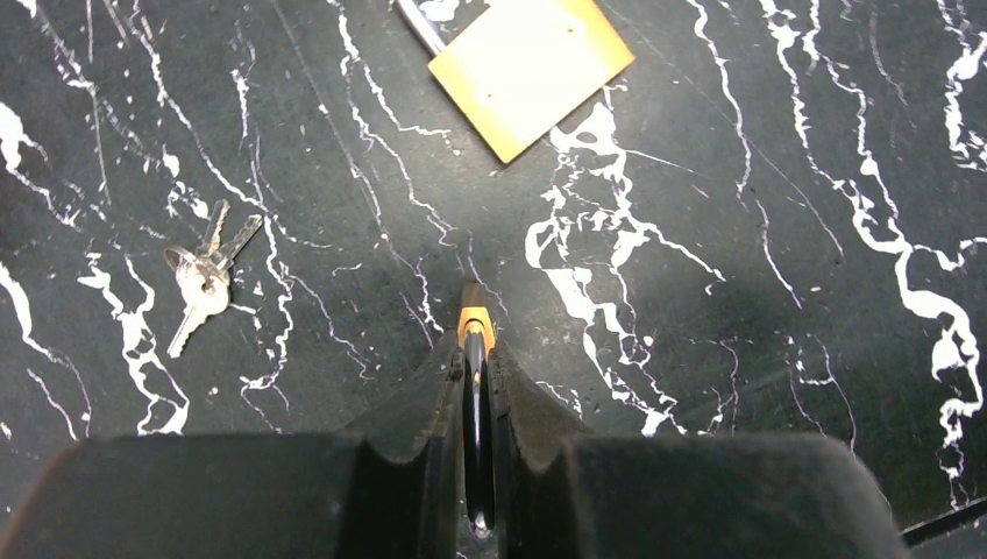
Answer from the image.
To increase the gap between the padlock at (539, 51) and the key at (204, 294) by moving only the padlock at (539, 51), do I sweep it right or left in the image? Right.
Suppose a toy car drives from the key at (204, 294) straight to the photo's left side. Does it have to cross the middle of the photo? No.
